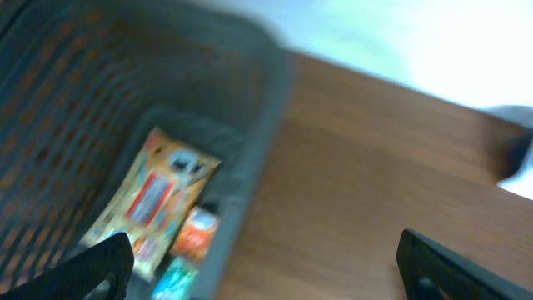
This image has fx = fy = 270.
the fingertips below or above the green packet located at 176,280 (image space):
above
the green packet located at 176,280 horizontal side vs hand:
left
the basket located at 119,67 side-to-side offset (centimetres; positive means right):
-22.1
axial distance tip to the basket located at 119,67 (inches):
13.5
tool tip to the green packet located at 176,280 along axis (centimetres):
20.7
